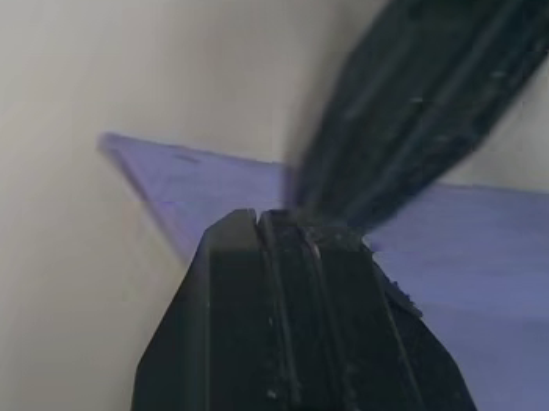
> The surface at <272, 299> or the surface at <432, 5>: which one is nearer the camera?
surface at <272, 299>
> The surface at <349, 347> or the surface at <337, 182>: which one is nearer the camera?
surface at <349, 347>
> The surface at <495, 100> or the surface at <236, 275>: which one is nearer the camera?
surface at <236, 275>
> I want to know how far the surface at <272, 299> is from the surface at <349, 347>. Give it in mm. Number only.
10
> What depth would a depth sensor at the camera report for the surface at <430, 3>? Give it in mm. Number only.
126
